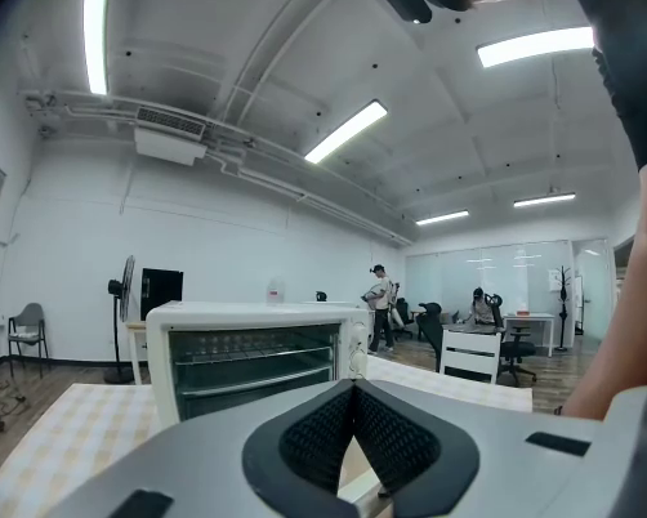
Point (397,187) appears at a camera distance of 4.3 m.
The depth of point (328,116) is 2.6 m.
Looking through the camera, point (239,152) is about 2.6 m away.
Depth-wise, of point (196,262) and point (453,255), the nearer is point (196,262).
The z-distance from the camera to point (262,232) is 3.3 m.
